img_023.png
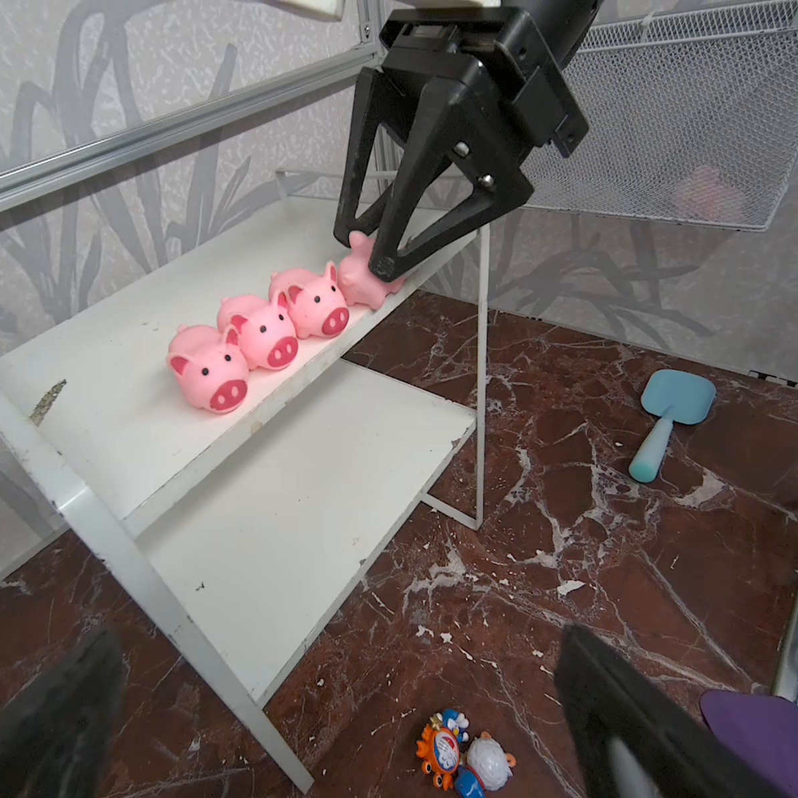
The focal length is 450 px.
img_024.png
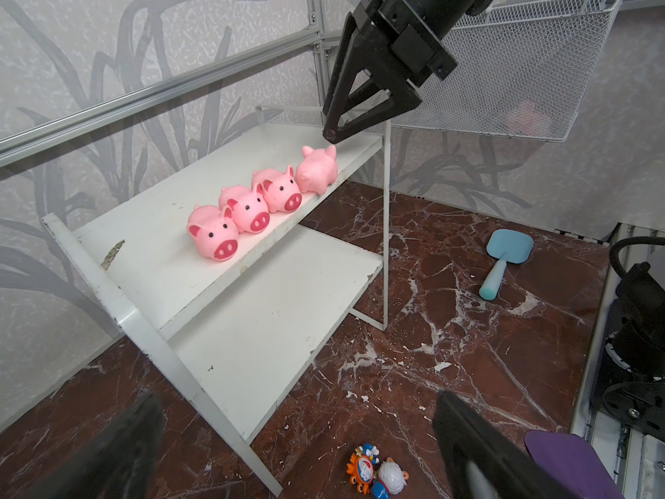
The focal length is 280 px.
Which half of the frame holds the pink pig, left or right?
left
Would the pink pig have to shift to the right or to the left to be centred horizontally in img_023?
right
